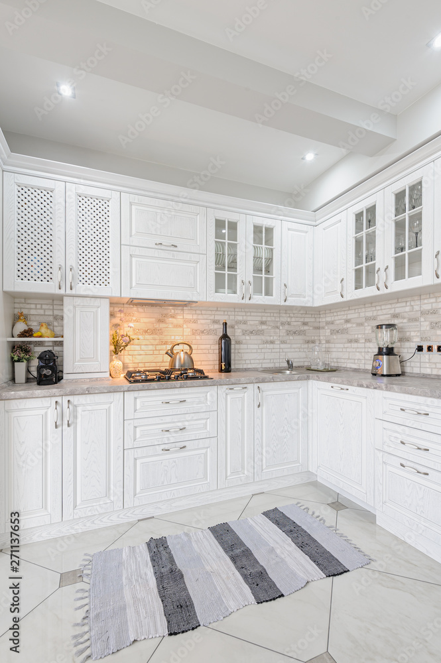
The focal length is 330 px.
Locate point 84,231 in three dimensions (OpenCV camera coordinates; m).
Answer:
(-1.01, -0.74, 2.47)

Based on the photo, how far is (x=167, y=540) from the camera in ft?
6.71

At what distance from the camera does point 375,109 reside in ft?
7.83

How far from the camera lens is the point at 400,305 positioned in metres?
2.79

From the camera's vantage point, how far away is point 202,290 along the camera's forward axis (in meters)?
2.83

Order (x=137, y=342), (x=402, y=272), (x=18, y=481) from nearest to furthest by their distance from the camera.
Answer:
(x=18, y=481) < (x=402, y=272) < (x=137, y=342)

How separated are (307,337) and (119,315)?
2017 millimetres

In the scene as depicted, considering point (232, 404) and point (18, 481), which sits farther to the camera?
point (232, 404)

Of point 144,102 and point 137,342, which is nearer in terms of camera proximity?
point 144,102

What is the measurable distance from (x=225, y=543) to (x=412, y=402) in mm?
1412

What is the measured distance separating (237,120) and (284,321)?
1920 millimetres

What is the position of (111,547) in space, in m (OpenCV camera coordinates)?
(-0.65, 1.29, 1.99)

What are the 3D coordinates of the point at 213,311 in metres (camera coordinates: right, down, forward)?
(-0.07, -0.20, 3.26)

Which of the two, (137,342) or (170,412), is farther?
(137,342)

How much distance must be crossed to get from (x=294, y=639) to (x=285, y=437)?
1524 millimetres

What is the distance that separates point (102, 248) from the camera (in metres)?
2.52

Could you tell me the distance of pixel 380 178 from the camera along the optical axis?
256 cm

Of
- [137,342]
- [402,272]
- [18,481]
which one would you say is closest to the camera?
[18,481]

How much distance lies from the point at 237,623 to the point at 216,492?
43.7 inches

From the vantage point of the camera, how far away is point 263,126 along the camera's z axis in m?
2.56

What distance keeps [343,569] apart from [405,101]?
9.78 ft

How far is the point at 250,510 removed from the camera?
2430 mm

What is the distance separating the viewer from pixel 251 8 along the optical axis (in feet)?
5.53
